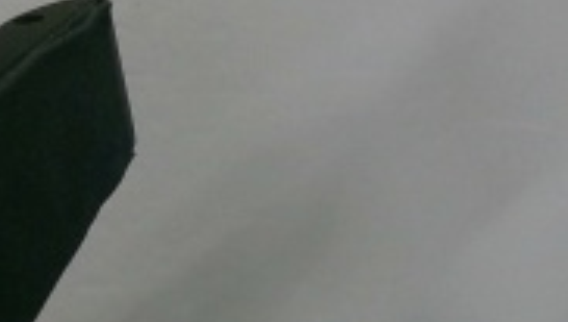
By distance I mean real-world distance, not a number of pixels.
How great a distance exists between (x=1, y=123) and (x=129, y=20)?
103mm

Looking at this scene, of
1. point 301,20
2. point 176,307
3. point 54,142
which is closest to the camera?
point 54,142

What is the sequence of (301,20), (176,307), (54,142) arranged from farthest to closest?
(301,20), (176,307), (54,142)

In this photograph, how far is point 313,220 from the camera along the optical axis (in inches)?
6.07

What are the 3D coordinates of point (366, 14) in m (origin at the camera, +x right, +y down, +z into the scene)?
(0.022, -0.038, 0.171)

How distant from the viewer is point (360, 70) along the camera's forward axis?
6.54 inches

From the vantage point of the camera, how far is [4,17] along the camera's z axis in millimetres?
170

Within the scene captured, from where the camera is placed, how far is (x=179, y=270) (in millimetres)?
150

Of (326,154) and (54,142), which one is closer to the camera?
(54,142)

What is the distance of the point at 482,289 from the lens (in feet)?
0.490

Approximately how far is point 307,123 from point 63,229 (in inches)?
3.35

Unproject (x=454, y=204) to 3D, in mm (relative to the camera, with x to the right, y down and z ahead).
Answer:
(40, 10, 155)

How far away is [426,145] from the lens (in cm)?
16.0

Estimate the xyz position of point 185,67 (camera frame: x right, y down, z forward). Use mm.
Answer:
(-23, -23, 166)

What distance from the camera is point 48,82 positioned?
7.9 centimetres

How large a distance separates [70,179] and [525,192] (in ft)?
0.358

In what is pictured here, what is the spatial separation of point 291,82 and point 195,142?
27mm

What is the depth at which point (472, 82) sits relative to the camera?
16.5 centimetres

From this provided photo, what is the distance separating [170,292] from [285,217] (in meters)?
0.028

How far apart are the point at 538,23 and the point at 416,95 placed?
41mm

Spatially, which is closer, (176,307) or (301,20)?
(176,307)

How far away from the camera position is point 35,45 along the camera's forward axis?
3.11 inches
